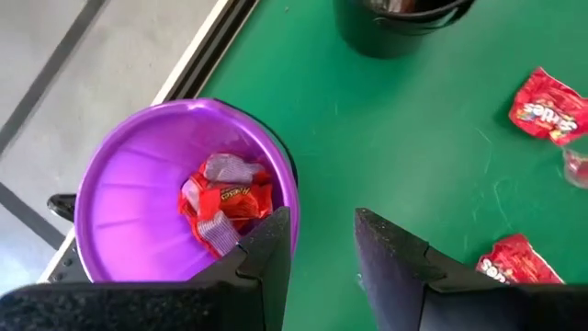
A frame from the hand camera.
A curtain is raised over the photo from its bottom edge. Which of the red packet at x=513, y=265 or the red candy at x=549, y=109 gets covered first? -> the red packet
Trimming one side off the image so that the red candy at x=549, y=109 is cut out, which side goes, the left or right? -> right
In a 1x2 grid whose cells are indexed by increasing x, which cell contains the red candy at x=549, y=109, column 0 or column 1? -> column 1
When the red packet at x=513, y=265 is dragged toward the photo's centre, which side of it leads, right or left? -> left
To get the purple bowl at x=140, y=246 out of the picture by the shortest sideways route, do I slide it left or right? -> left
